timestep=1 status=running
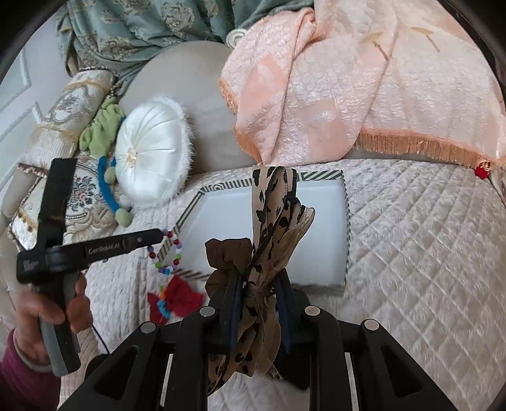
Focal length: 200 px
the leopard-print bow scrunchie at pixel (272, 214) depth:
0.107 meters
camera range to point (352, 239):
0.268 meters
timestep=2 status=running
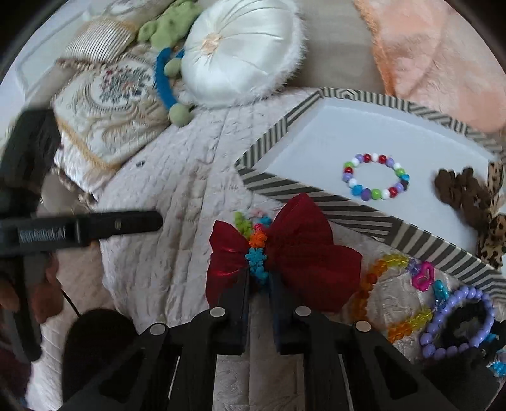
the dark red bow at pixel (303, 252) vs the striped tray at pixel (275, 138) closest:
the dark red bow
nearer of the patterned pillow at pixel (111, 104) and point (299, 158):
point (299, 158)
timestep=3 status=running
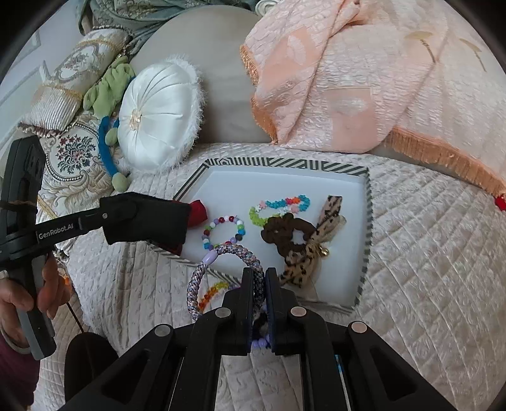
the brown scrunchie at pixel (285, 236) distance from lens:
0.245 meters
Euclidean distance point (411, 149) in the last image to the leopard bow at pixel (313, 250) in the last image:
0.302 meters
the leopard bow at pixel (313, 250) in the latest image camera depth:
0.227 meters
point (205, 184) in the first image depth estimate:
0.573 meters
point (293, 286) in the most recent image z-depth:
0.205 meters
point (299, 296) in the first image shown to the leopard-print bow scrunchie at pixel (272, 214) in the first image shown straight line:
0.046 meters
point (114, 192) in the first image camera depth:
0.627 meters
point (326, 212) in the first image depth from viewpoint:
0.318 meters
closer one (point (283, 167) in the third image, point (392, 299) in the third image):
point (392, 299) in the third image
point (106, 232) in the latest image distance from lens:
0.172 meters
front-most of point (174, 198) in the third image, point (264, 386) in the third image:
point (264, 386) in the third image
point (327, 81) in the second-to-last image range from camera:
0.369 meters
